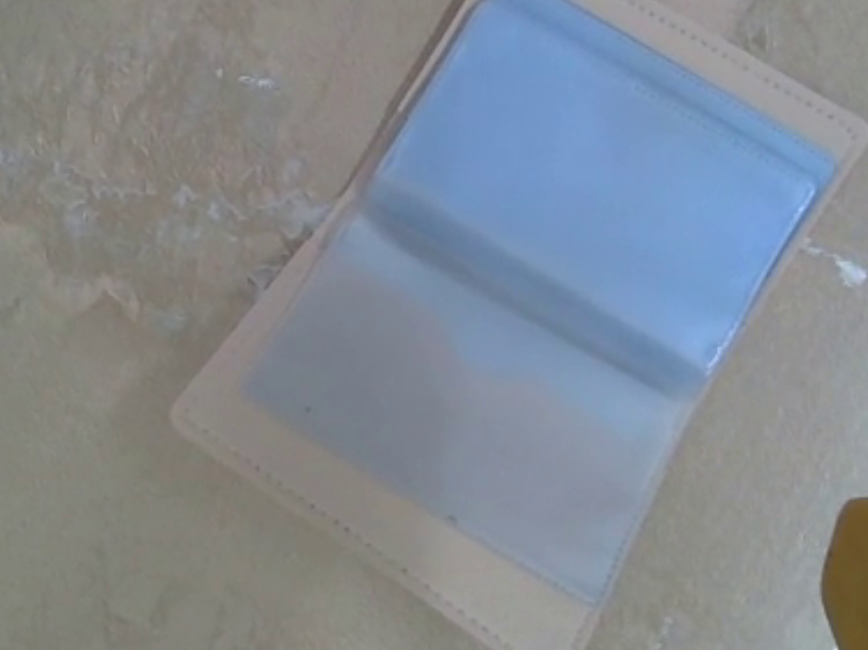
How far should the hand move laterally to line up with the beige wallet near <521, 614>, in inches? Right: 1.5 in.
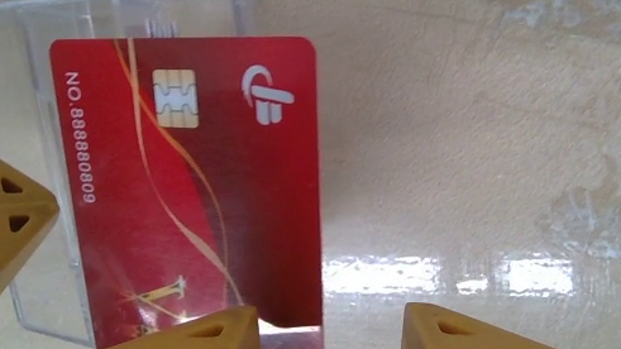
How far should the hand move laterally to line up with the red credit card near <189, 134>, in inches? Left: 1.1 in.
